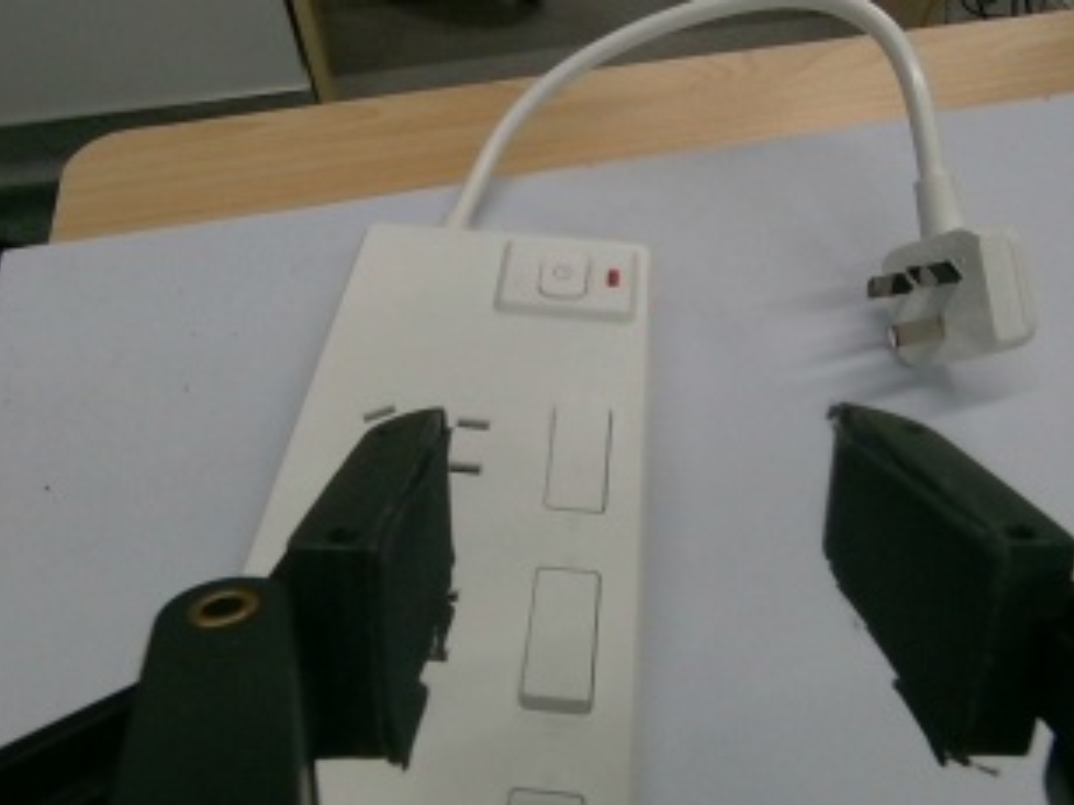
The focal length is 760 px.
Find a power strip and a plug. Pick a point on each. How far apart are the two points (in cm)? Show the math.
Power strip: at (491, 323), depth ≈ 20.7 cm
Plug: at (953, 278), depth ≈ 20.5 cm
Gap across the image ≈ 12.6 cm
Depth gap = 20.7 - 20.5 = 0.2 cm
Total distance = √(gap across the image² + depth gap²) = √(12.6² + 0.2²) = 12.6 cm
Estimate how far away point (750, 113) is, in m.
0.345
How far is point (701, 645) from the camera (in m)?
0.184
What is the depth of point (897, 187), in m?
0.285
